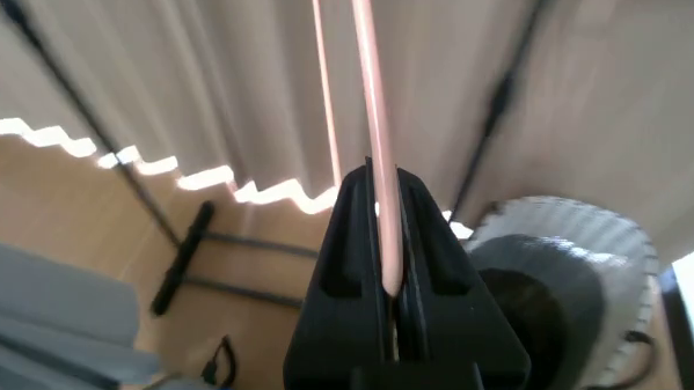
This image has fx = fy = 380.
Taking depth into account, what's the distance between the point at [615, 351] and the point at [474, 171]? (in feet) Return JSON. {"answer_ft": 1.7}
What's the spatial distance between the point at [64, 22] and the point at [78, 206]? (in feet) Return JSON. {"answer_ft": 2.5}
please estimate depth for the point at [78, 206]
(in feet) Return JSON. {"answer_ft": 4.6}
